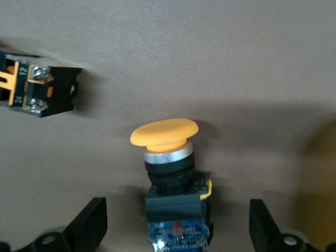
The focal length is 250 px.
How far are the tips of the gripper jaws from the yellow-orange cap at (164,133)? 5.8 centimeters.
